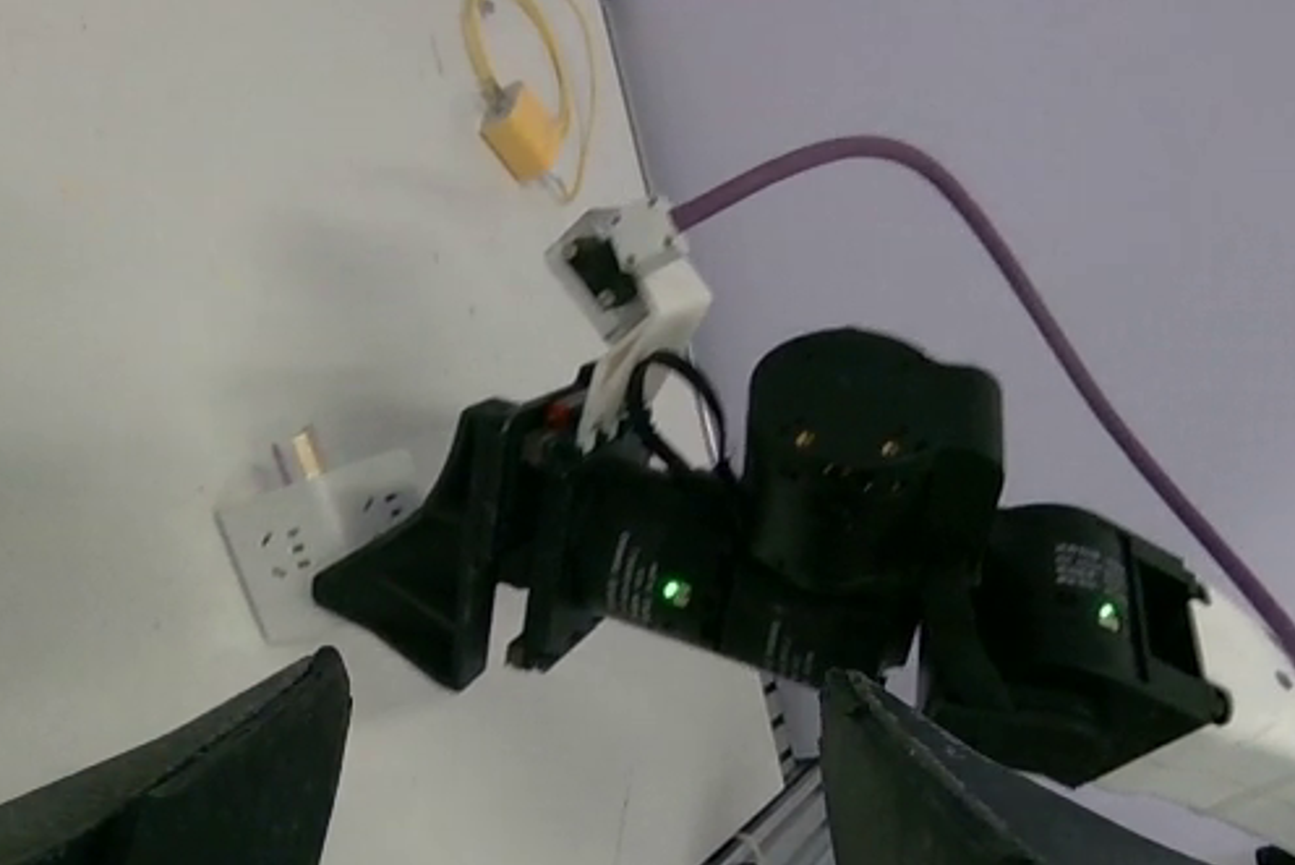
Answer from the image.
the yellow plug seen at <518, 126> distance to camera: 24.3 in
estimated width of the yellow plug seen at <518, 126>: 2.1 in
